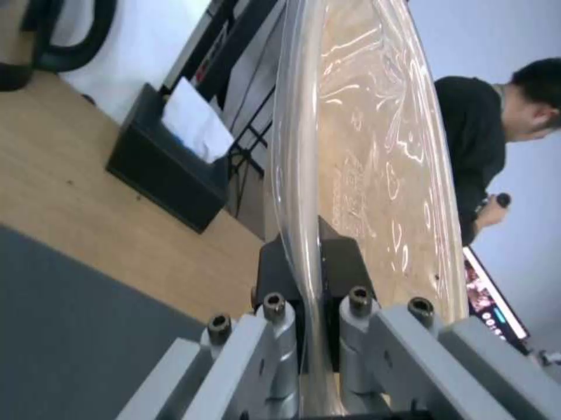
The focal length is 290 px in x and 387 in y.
How far is the surface at <203, 198> to the surface at <253, 265>?
Options: 33.9 cm | 6.1 cm | 19.1 cm | 10.8 cm
=> 19.1 cm
How far is the surface at <236, 49> to the surface at <217, 307>?
Options: 45.7 cm | 23.9 cm | 12.5 cm
=> 45.7 cm
What's the distance from my viewpoint to the surface at <188, 132>?
Options: 54.9 cm | 85.9 cm
=> 54.9 cm
Please identify which of the surface at <236, 49> and the surface at <203, 198> is nearest the camera.
Options: the surface at <236, 49> | the surface at <203, 198>
=> the surface at <203, 198>
